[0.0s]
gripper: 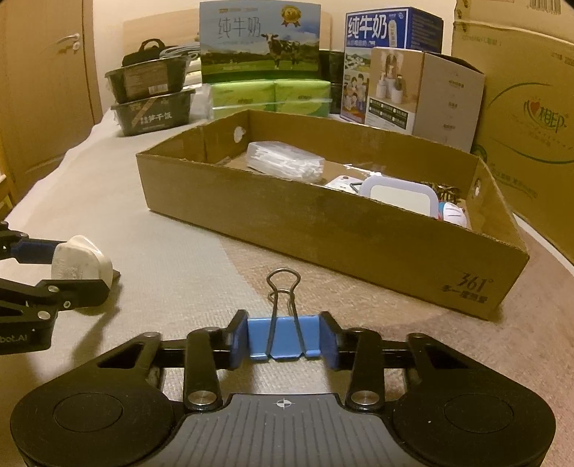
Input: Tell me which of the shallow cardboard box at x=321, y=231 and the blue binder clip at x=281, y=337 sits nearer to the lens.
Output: blue binder clip
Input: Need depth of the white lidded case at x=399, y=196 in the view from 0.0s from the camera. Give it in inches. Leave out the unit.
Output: 7.7
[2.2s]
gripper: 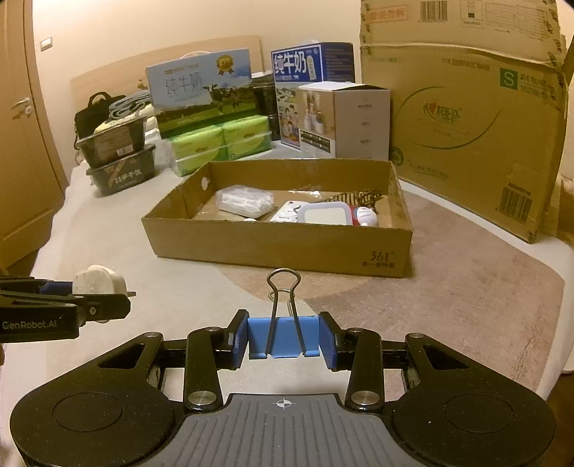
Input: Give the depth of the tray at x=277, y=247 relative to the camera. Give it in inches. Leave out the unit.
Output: 12.2
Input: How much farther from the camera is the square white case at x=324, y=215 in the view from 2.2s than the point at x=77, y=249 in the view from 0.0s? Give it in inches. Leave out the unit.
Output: 6.9
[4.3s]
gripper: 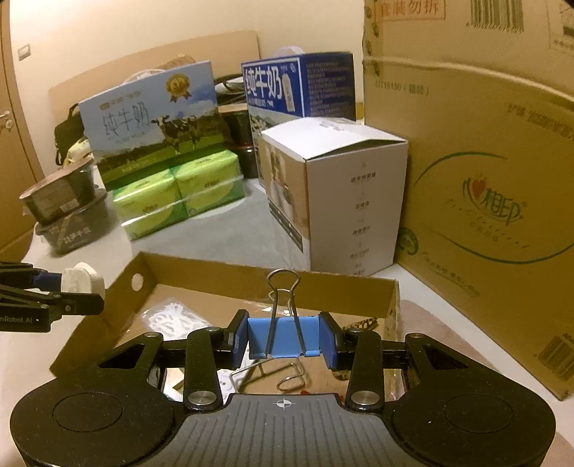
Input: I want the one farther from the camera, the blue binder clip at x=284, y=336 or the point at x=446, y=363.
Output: blue binder clip at x=284, y=336
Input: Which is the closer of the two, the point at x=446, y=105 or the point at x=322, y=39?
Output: point at x=446, y=105
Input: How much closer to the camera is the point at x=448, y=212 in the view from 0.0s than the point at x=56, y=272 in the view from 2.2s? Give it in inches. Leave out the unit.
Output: 6.5
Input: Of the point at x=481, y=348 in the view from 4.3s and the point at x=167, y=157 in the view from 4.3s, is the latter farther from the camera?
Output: yes
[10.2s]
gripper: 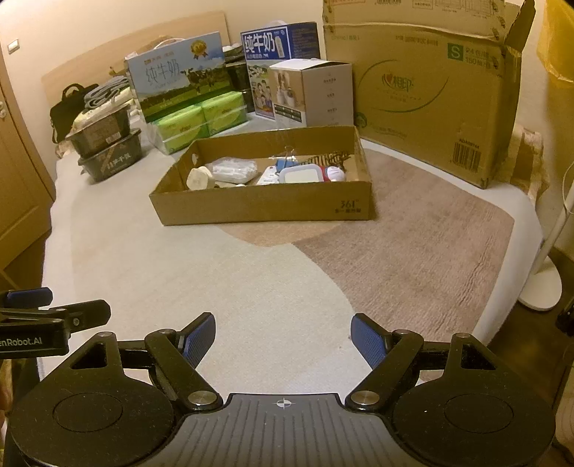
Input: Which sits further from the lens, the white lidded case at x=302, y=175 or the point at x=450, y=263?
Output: white lidded case at x=302, y=175
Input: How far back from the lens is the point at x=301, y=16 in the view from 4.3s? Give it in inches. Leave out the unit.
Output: 42.9
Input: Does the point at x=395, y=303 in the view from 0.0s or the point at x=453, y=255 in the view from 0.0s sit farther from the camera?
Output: point at x=395, y=303 in the view from 0.0s
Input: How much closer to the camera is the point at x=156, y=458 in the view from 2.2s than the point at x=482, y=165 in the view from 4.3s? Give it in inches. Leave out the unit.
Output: 6.9
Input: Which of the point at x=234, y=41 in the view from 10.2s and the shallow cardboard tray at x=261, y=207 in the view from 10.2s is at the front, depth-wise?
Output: shallow cardboard tray at x=261, y=207 in the view from 10.2s
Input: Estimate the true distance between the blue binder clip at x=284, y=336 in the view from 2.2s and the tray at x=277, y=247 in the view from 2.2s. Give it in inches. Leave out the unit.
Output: 7.5
